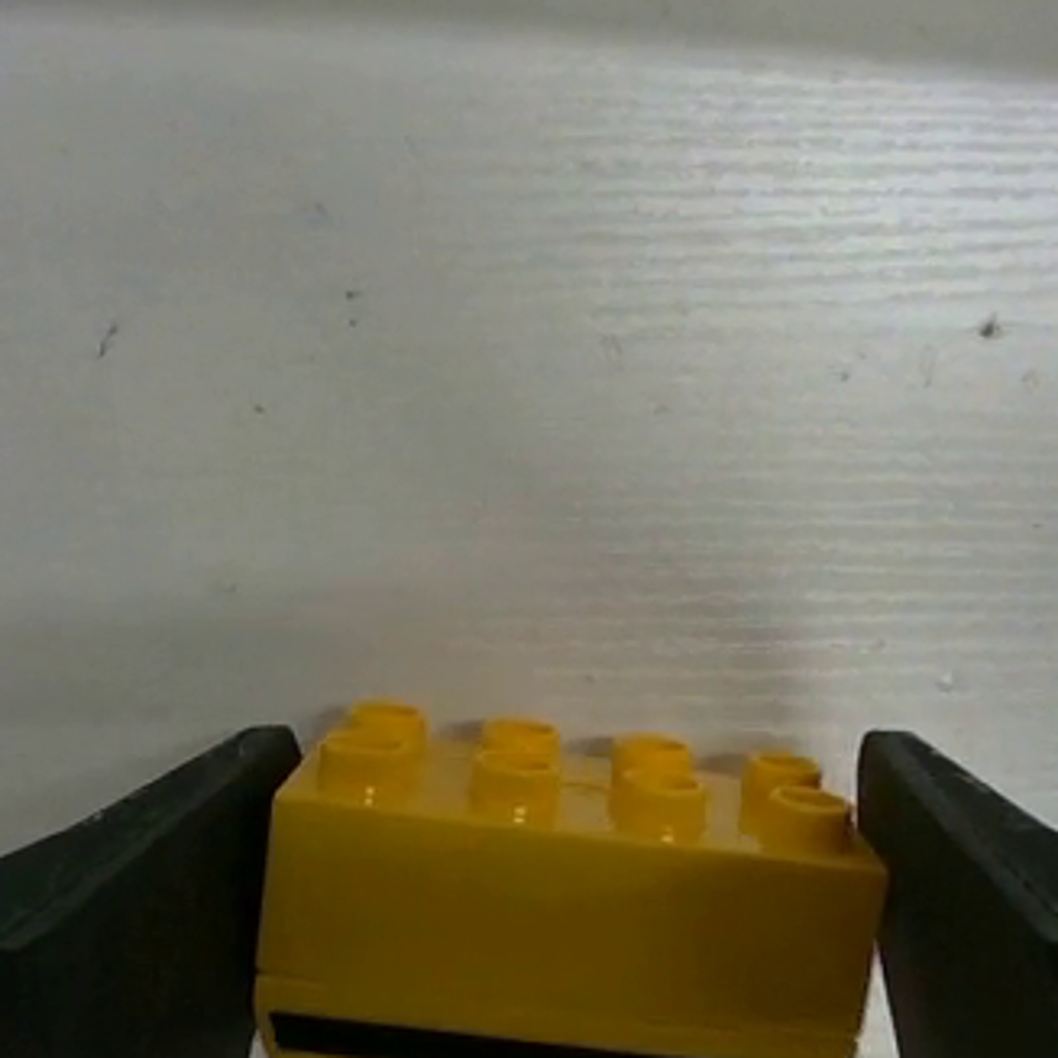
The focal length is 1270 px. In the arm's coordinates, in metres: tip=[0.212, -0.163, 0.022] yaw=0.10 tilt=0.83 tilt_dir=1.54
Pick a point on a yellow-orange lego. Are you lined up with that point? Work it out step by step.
Yellow-orange lego: at (548, 959)
Spot straight below the gripper: (594, 757)
Offset right in the image ≈ -0.007 m
Offset up in the image ≈ -0.016 m
Image right, in the arm's axes = (cos(yaw), sin(yaw)) = (cos(0.10), sin(0.10)) = (0.995, 0.100)
Image up, in the arm's axes = (-sin(yaw), cos(yaw)) = (-0.100, 0.995)
Move = offset right × image right + offset up × image up = -0.007 × (0.995, 0.100) + (-0.016) × (-0.100, 0.995) = (-0.005, -0.017) m
Target = tip + move = (0.212, -0.163) + (-0.005, -0.017) = (0.207, -0.180) m
Distance to move = √((-0.005)² + (-0.017)²) = 0.018 m
Lined up (within 0.02 m)? 0.018 < 0.02, so yes
